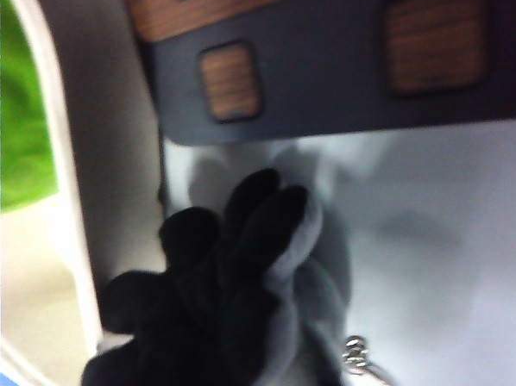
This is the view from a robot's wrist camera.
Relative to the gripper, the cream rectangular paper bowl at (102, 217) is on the left.
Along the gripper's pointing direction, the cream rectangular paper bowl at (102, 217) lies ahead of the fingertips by 0.02m.
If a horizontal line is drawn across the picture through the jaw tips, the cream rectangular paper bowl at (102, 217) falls above it.
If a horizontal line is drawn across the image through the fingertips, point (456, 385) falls below it.
